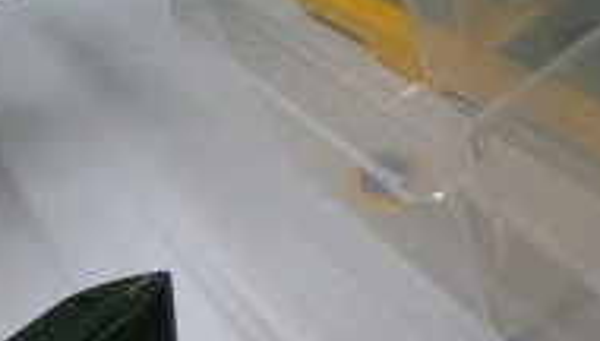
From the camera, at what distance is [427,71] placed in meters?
0.275

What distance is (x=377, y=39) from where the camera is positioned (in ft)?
0.860

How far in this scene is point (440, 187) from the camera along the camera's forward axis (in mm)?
132

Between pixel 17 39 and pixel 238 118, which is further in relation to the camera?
pixel 17 39

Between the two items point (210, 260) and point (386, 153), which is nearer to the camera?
point (386, 153)

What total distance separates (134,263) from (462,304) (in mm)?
136

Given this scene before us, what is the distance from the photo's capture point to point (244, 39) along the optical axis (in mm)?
190

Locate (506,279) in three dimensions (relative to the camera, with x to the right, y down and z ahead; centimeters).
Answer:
(5.3, 2.8, 17.0)

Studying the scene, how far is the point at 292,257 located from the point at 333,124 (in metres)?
0.108

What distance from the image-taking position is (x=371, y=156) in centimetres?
14.9

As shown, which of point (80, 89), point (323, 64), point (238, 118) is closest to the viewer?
point (323, 64)

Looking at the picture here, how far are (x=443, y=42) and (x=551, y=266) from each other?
0.104 m

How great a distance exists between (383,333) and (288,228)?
0.067 meters

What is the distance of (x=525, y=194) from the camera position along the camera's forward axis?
153mm

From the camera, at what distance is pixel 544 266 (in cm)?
17.6

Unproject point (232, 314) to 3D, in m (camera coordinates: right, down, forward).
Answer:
(-0.023, 0.051, 0.251)

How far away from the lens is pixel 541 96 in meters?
0.137

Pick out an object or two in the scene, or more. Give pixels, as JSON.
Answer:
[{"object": "drawer", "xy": [472, 102]}]
